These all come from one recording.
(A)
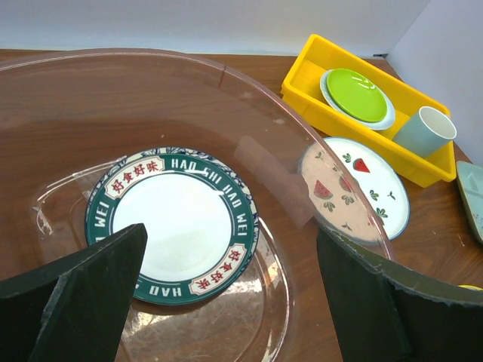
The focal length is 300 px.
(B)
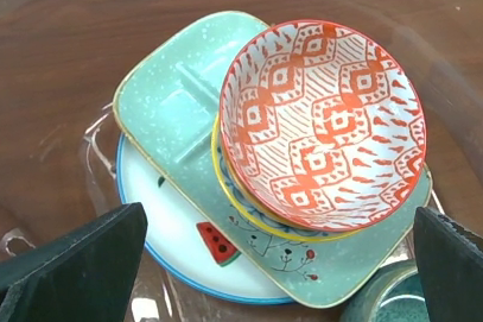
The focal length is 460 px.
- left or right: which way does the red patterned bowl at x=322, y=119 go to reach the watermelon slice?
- Left.
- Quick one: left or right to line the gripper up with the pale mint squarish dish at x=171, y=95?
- Left.
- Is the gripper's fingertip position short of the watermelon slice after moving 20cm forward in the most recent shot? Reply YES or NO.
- NO.
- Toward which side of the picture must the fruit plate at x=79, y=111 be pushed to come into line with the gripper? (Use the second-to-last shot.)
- Right.
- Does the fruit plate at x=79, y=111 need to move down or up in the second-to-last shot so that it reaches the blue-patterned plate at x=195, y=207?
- Down.
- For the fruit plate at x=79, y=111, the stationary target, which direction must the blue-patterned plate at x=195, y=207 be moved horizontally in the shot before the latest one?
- Left.
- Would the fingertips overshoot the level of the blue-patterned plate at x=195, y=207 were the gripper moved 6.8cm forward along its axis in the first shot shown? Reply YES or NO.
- NO.
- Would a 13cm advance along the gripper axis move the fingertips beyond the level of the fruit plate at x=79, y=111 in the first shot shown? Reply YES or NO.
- NO.
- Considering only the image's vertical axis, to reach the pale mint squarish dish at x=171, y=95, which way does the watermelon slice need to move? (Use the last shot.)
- Up.
